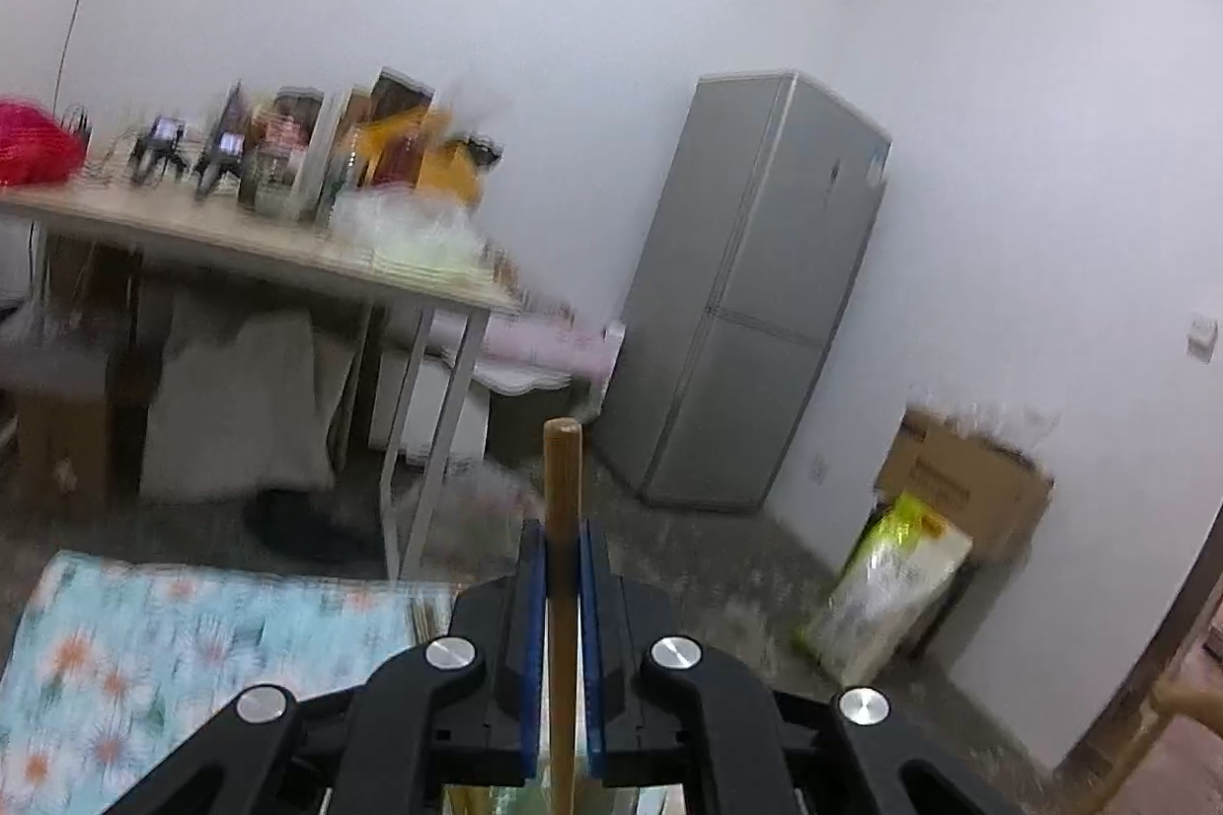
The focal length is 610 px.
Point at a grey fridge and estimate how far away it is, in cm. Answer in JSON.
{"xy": [771, 195], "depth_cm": 189.0}
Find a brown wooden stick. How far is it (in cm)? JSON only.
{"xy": [563, 435], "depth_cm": 10.3}
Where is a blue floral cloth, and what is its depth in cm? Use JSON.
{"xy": [124, 658], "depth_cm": 34.0}
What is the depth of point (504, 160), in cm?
215.2
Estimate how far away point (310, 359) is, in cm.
148.0
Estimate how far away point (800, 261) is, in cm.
203.4
